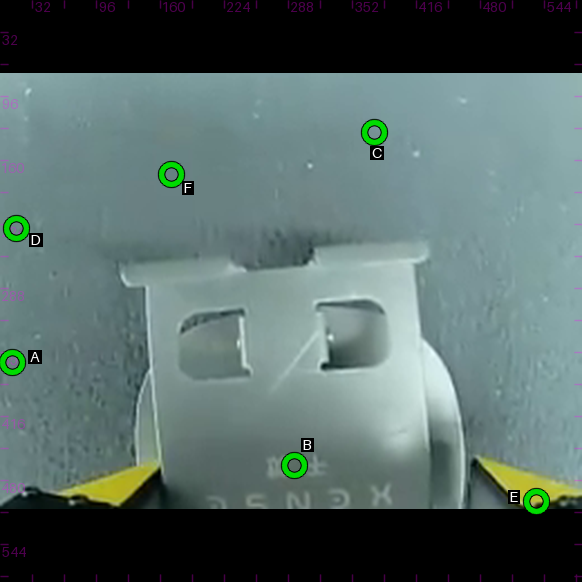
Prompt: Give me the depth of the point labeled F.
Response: 0.124 metres from the camera.

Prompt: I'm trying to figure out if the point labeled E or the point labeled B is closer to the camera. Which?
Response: The point labeled E is closer.

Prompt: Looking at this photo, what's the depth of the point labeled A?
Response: 0.120 metres, roughly.

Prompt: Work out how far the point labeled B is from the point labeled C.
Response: Just about 0.089 metres.

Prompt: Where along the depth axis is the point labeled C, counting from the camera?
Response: It's 0.124 metres away.

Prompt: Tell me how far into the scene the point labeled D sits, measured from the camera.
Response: It's roughly 0.124 metres from the lens.

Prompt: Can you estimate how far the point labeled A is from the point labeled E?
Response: Roughly 0.138 metres in a straight line.

